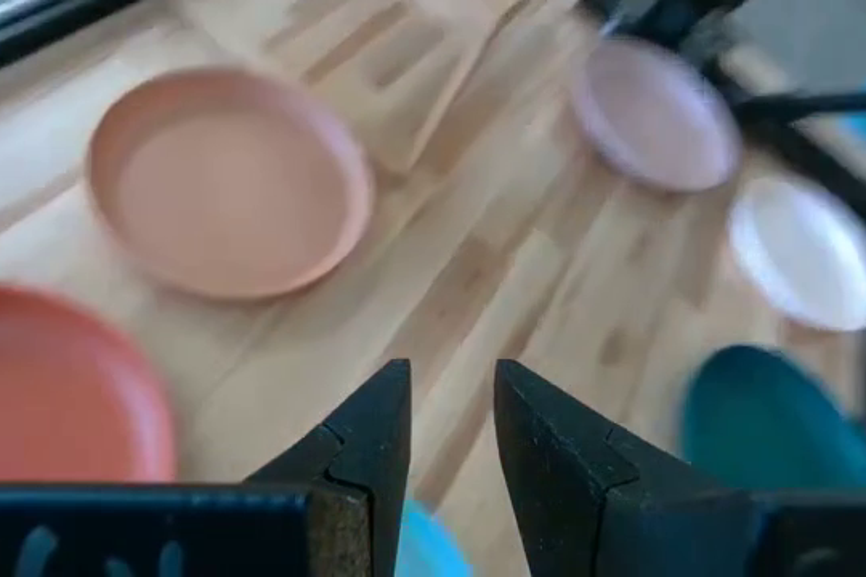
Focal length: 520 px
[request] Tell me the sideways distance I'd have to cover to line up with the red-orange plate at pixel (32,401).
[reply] 0.214 m to the left.
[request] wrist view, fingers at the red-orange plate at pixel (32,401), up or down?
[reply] Down.
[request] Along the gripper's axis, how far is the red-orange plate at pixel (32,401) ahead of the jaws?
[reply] 0.142 m.
